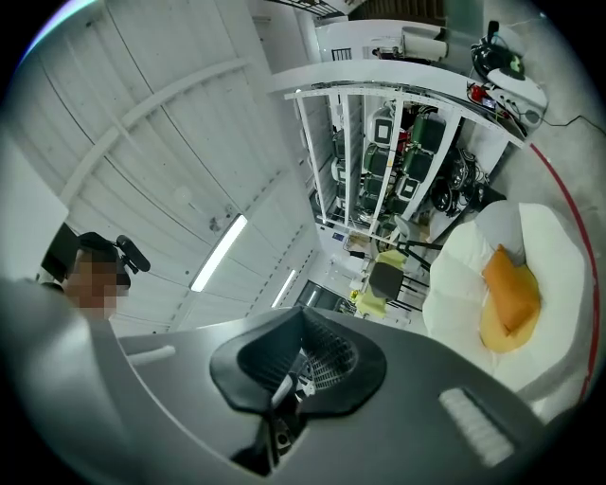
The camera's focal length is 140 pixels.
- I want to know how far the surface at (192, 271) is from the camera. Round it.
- 174 centimetres
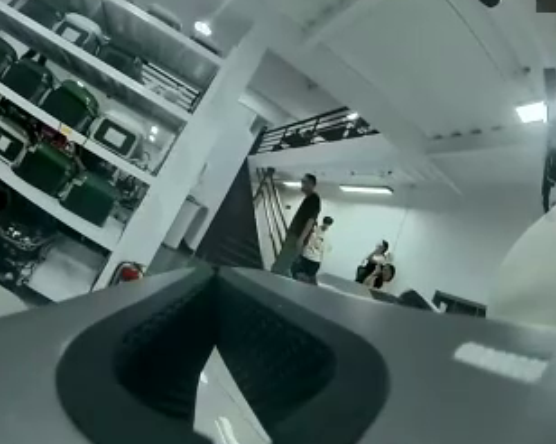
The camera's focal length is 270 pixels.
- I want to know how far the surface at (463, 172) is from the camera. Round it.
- 344 centimetres
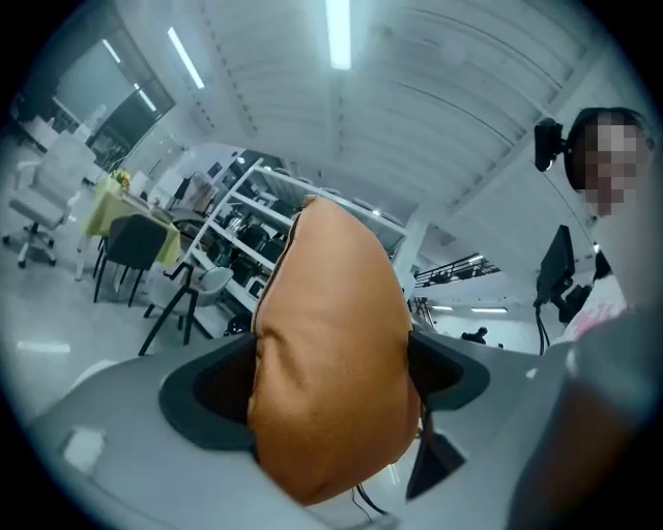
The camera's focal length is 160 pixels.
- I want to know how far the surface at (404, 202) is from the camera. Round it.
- 206 centimetres
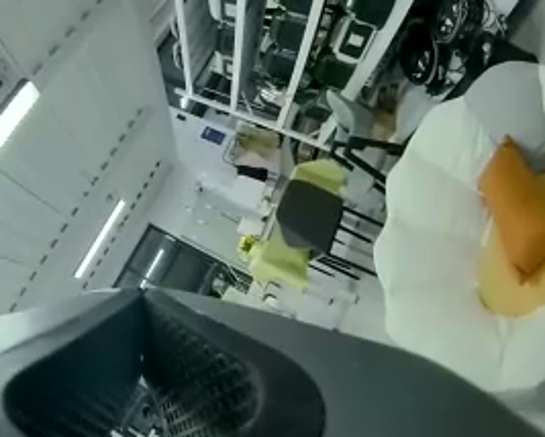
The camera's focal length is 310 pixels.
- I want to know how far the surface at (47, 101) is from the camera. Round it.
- 201 centimetres
